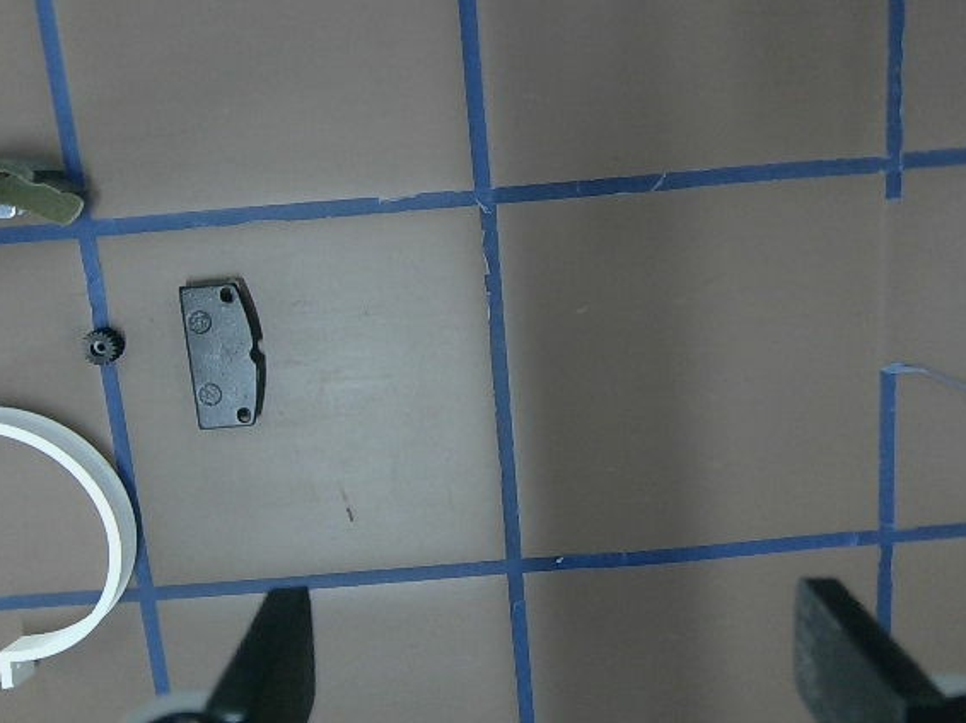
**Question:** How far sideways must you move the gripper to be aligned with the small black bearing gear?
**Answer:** Left by 24.8 cm

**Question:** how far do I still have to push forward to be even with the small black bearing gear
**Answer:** 32.2 cm

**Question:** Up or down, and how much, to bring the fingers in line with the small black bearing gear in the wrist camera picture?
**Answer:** Up by 0.3 cm

